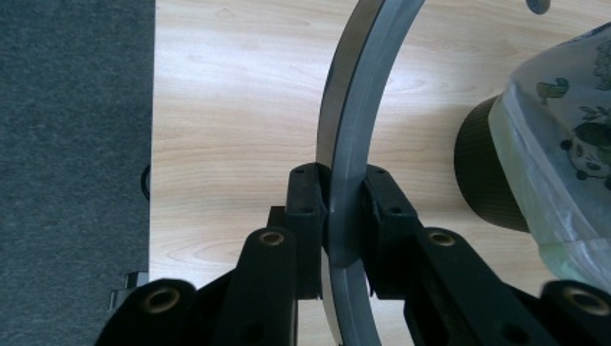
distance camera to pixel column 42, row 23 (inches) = 34.2
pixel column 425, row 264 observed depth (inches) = 2.7
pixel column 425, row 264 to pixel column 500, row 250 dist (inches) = 18.7
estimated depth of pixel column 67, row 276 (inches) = 34.0
